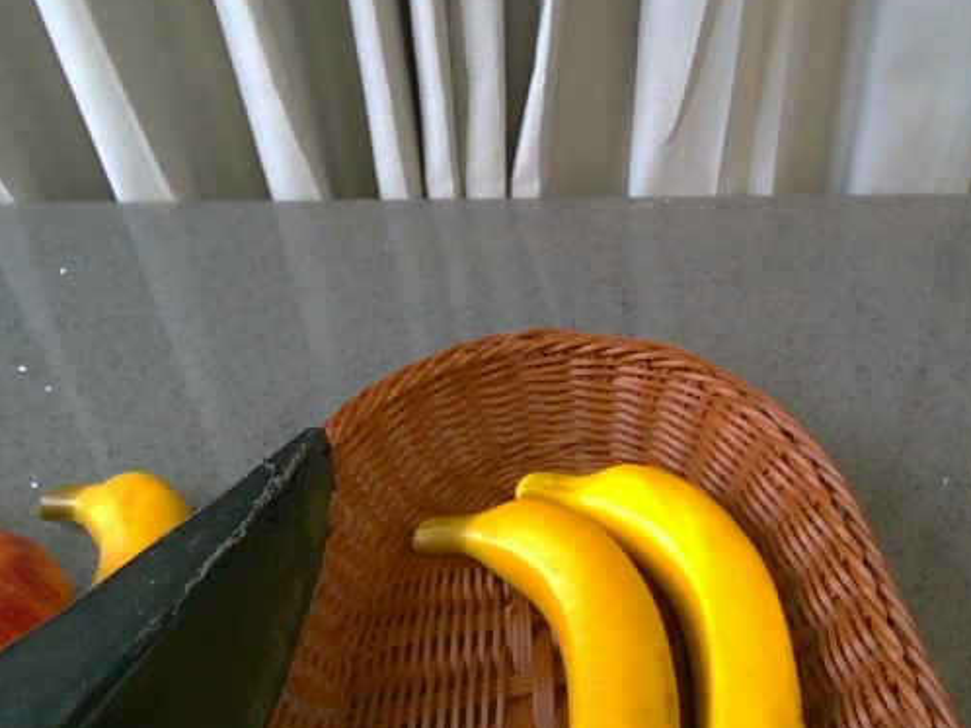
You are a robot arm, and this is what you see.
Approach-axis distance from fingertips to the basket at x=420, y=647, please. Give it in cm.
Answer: roughly 12.2 cm
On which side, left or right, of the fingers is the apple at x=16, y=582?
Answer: left
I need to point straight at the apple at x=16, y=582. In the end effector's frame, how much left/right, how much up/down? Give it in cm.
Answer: left: 22.3 cm; down: 17.2 cm
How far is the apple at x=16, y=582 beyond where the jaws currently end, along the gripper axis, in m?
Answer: roughly 0.116 m
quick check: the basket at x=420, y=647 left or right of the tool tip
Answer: left
